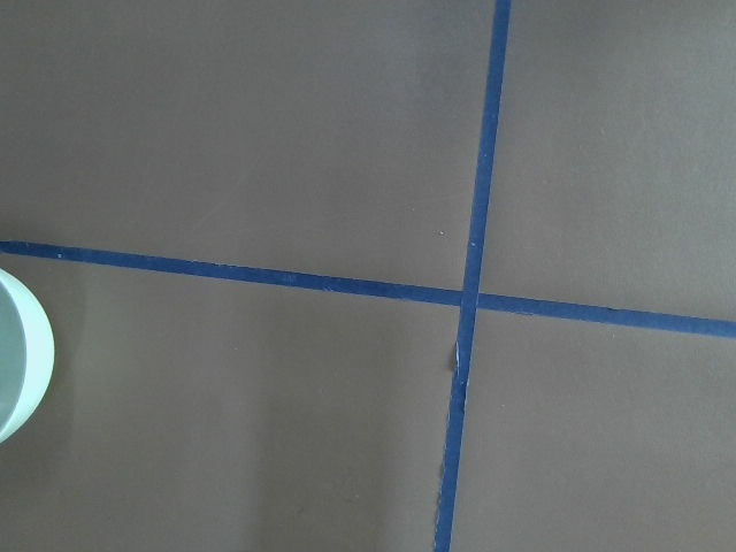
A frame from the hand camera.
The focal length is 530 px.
### Distance of the point at (328, 363) relative to the point at (461, 119)?
[A] 1413 millimetres
[B] 185 millimetres
[C] 718 millimetres
[D] 364 millimetres
B

### Distance of the point at (539, 29) relative to the point at (413, 61)?
[A] 136 millimetres
[B] 85 millimetres
[C] 219 millimetres
B

### Distance of the point at (653, 400) relative to the point at (643, 390)?
9 millimetres.

### Give me the depth of the point at (461, 119).
[A] 536 millimetres
[B] 352 millimetres
B

### Tell me if the point at (27, 414) is nearer to the camera than 700 millimetres.
[A] Yes
[B] No
A

### Looking at this photo, what's the depth of the point at (539, 29)?
[A] 119 millimetres
[B] 204 millimetres
[C] 600 millimetres
[D] 350 millimetres
D

### Depth reading at the point at (643, 390)?
[A] 331 millimetres
[B] 174 millimetres
A

